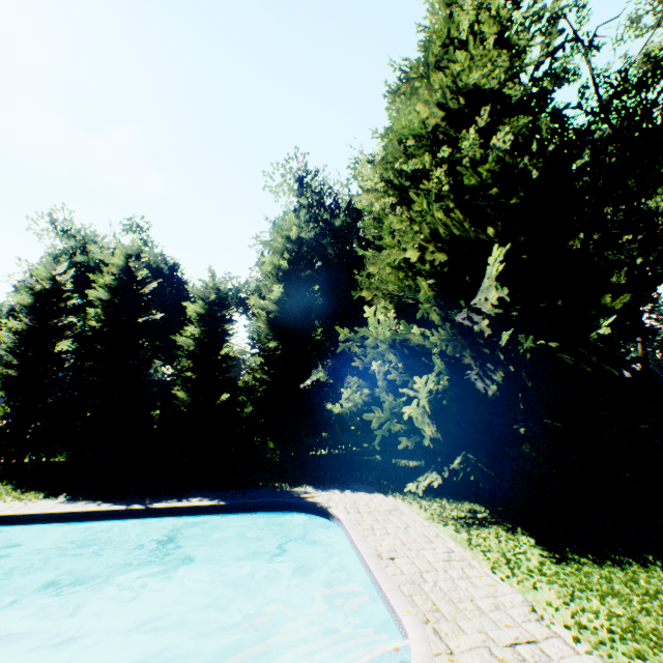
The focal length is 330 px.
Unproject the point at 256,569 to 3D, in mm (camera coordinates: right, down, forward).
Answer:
(-2657, 8410, 11727)

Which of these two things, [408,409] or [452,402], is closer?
[408,409]

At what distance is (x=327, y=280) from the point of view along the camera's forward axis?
34469 mm

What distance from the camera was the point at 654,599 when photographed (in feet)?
21.2

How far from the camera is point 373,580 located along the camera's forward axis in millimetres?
7613

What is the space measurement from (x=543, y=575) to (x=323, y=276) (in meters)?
27.7

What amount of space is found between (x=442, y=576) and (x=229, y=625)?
19.5 feet

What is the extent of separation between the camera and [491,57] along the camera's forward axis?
37.2ft

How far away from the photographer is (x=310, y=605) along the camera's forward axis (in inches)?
375

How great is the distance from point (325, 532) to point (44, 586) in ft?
30.8

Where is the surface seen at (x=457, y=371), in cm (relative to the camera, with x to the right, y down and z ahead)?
(509, 161, 1340)

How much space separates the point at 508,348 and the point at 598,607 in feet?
19.9

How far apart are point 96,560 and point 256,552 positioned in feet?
17.5

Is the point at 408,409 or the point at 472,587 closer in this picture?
the point at 472,587

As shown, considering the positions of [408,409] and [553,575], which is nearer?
[553,575]

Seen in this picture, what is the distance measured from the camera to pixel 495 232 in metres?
12.0

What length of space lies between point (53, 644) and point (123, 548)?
3085 mm

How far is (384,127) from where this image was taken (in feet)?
63.3

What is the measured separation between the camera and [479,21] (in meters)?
14.6

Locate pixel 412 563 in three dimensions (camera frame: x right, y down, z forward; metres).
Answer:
(1.94, 5.53, 7.91)

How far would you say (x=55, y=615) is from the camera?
9680 millimetres

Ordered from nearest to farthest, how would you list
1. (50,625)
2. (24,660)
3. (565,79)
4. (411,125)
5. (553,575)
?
(553,575) → (24,660) → (50,625) → (565,79) → (411,125)

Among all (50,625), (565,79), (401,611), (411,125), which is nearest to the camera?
(401,611)
